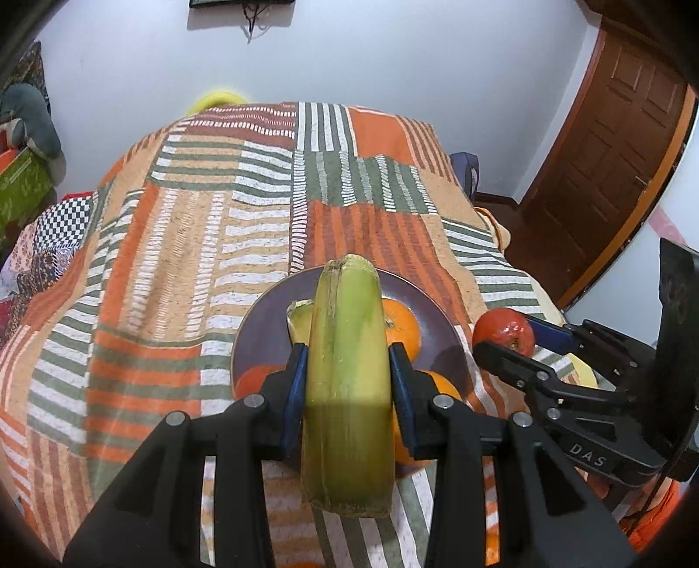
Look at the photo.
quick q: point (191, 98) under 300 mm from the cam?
nope
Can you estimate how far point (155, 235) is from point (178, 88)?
The real-world distance between point (178, 88) and point (155, 235) is approximately 1005 mm.
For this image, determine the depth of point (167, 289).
In camera coordinates, point (167, 289) has a depth of 220 mm.
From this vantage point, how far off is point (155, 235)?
The camera depth at point (155, 235) is 226 mm.
